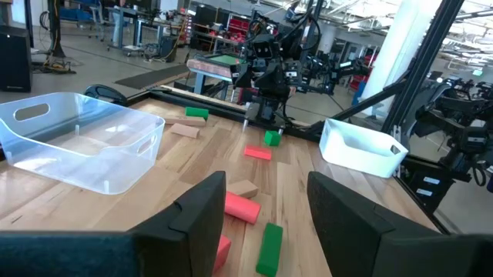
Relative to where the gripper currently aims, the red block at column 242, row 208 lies nineteen millimetres to the left and one hundred fifty-four millimetres down.
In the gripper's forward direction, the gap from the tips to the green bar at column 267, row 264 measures one hundred twenty-two millimetres.
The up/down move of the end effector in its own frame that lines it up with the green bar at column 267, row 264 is one hundred seventy-four millimetres down.
